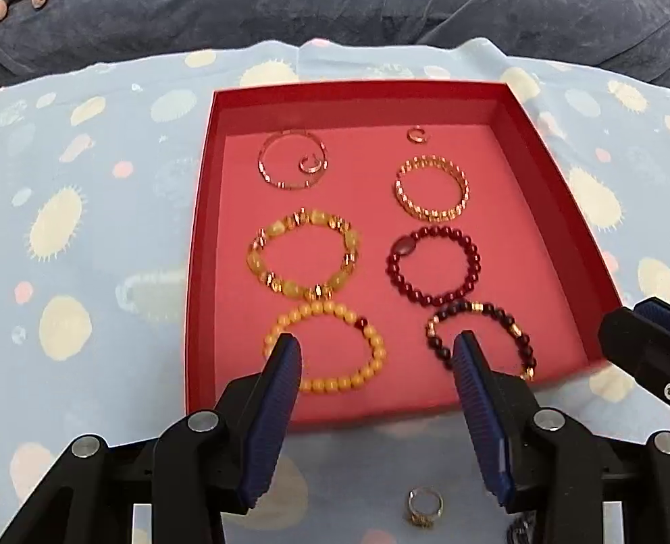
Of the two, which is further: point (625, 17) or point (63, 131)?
point (625, 17)

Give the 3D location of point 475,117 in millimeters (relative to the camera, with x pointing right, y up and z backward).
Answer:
(121, 134, -329)

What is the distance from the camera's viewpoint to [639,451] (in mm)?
62

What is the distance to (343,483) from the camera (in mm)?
203

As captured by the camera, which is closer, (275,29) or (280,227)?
(280,227)

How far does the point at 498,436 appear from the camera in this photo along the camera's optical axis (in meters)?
0.073

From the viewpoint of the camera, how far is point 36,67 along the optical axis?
0.692 meters

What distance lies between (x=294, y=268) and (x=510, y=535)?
0.210 meters

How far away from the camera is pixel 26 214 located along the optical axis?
11.15 inches

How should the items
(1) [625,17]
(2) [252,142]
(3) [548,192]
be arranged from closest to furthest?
(3) [548,192]
(2) [252,142]
(1) [625,17]

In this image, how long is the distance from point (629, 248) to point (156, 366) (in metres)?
0.357

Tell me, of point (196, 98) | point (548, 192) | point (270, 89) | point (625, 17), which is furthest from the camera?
point (625, 17)

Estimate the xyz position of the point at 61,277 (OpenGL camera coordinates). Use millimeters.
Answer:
(-201, -9, -257)

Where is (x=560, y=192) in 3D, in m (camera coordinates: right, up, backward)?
(0.154, 0.052, -0.251)

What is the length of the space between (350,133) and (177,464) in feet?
0.992

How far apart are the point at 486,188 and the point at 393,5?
0.608m

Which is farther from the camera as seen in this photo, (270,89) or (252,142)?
(252,142)

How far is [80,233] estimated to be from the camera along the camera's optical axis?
0.275 m

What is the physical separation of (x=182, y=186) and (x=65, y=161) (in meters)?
0.135

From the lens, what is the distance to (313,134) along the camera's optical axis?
32.6 centimetres

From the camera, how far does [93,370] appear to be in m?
0.227

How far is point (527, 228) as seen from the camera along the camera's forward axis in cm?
28.4

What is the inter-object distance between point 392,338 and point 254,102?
20.2 centimetres
